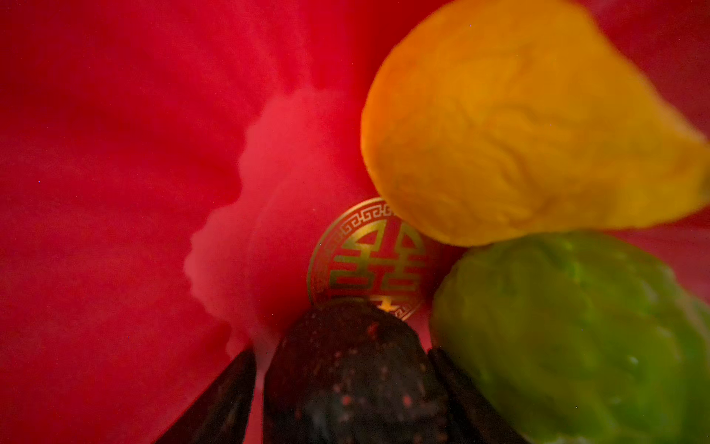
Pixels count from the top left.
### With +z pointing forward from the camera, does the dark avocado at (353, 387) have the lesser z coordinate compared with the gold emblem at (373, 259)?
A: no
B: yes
B

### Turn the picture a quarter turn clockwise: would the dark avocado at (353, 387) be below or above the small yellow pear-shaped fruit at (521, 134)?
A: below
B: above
B

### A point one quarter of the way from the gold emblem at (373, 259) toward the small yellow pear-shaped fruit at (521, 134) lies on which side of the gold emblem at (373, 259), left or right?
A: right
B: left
A

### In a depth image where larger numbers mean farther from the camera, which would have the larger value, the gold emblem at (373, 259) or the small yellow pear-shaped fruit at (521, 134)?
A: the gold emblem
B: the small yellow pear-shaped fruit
A

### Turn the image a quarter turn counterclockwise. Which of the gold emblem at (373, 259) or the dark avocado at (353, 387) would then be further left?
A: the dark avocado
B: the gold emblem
B

